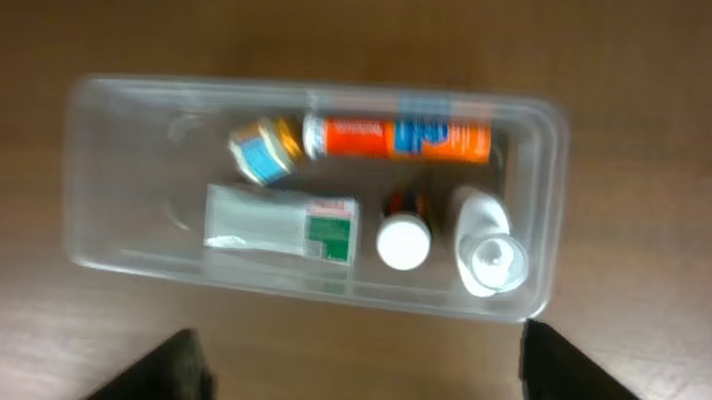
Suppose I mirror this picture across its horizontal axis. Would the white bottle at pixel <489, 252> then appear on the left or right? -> right
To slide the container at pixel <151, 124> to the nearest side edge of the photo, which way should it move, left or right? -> left
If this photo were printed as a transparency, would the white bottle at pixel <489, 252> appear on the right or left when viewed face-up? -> right
